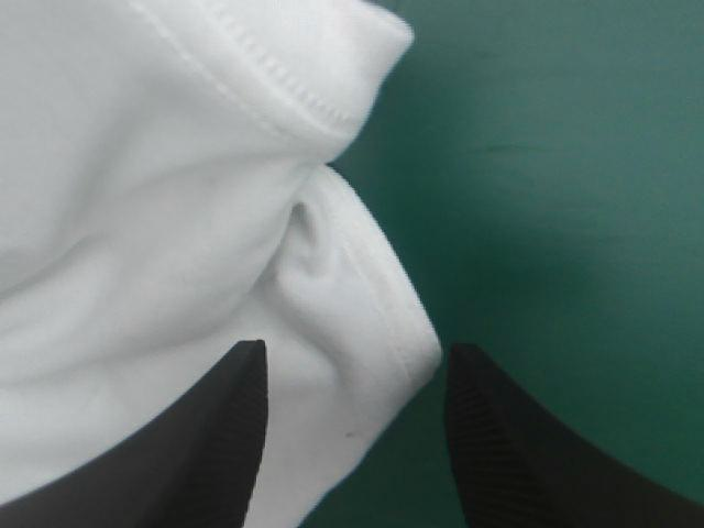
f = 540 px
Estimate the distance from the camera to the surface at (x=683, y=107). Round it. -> Roughly 13 centimetres from the viewpoint.
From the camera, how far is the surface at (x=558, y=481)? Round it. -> Roughly 7 centimetres.
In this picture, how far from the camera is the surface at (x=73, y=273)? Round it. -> Maybe 14 centimetres.
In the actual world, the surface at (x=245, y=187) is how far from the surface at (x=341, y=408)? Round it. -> They're about 6 centimetres apart.
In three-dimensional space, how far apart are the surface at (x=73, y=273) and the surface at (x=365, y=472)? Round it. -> I get 10 centimetres.
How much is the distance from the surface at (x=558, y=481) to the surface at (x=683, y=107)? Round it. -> I'd say 10 centimetres.
